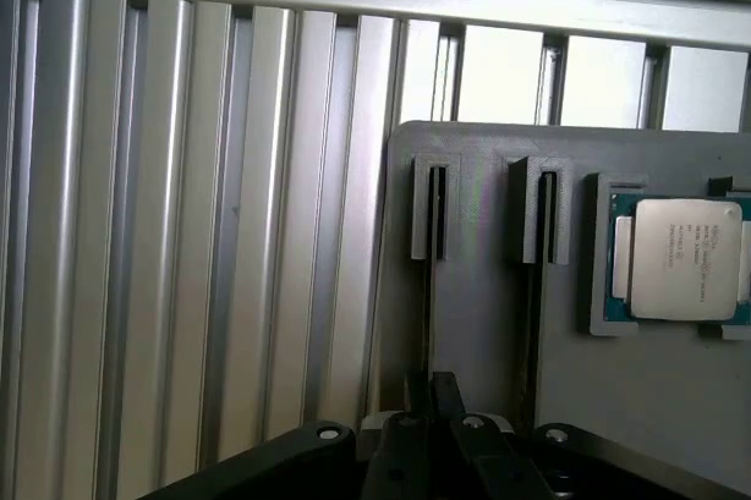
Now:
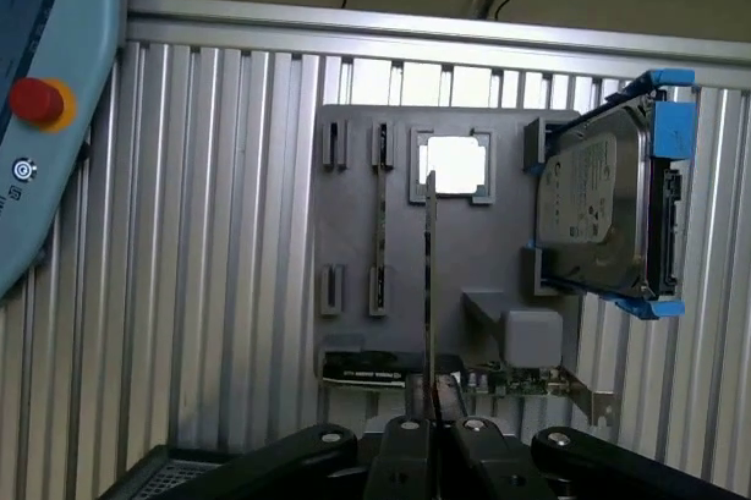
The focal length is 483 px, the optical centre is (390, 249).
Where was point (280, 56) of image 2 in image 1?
[314, 18]
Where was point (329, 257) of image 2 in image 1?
hidden
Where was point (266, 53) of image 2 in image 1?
[284, 10]
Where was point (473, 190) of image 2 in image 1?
[730, 313]
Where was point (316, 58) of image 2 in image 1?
[387, 22]
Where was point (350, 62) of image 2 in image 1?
[456, 34]
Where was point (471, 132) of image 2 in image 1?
[715, 187]
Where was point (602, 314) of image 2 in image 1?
out of view
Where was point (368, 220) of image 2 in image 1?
[492, 364]
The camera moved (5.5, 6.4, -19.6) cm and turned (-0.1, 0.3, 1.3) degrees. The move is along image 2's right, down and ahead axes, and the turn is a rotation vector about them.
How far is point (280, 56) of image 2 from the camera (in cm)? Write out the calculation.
Same point in image 1: (314, 18)
Lens distortion: small
With the camera's turn undone = (314, 18) rotated by (0.1, -0.3, -1.3) degrees = (306, 19)
Disparity in y = 19 - 56 = -37 px
Pixels from centre = 19 - 249 = -230 px
Depth = (focal length × move down - pixels from centre × move ahead) / disparity = (483 × 6.4 - (-230) × (-19.6)) / (-37) = (3091.2 - 4508) / (-37) = -1416.8 / (-37) = 38.3 cm
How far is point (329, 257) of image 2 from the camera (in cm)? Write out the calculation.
Same point in image 1: hidden, so can't triangulate
Estimated depth ≈ 37.7 cm
